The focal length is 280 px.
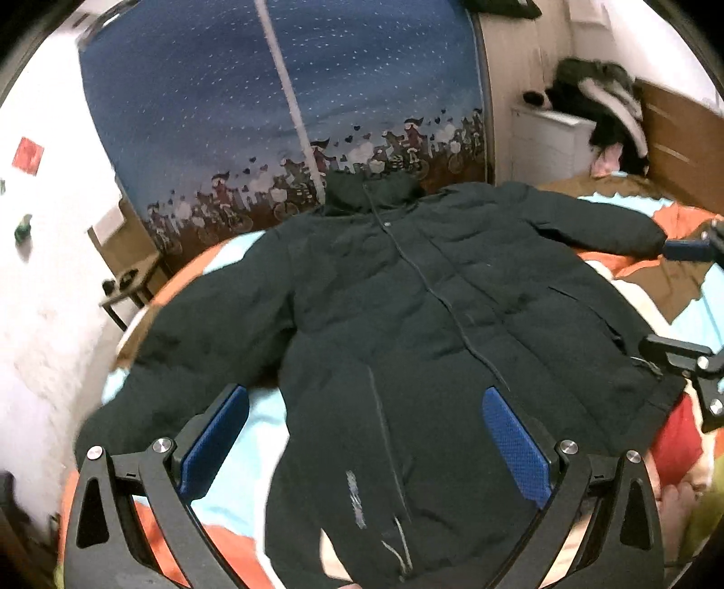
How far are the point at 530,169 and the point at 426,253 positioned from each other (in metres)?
1.066

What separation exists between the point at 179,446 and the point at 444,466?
203mm

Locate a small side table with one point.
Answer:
(126,281)

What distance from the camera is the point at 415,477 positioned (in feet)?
0.651

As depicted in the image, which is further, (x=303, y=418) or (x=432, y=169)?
(x=432, y=169)

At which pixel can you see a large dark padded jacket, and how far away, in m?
[398,290], 0.386 m

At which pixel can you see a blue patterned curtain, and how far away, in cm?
(280, 113), 74.6 cm

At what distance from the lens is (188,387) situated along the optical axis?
29.7 centimetres

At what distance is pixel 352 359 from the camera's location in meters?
0.321

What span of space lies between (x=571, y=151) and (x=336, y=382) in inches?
45.21

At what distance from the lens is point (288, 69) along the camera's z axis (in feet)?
2.145

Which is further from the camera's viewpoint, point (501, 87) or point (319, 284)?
point (501, 87)

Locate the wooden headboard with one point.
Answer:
(683,136)

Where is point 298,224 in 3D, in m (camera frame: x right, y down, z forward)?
(-0.119, -0.147, 0.486)

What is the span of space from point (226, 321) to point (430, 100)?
1.018 meters

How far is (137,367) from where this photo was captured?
1.000ft

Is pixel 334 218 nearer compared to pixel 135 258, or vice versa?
pixel 334 218

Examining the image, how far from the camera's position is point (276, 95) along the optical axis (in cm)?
70.4

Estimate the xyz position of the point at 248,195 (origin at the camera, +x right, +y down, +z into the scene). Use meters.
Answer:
(-0.422, -0.400, 0.903)

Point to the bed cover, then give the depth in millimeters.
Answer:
(258, 430), 302 millimeters

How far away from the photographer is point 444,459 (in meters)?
0.202

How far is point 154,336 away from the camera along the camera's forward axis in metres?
0.319
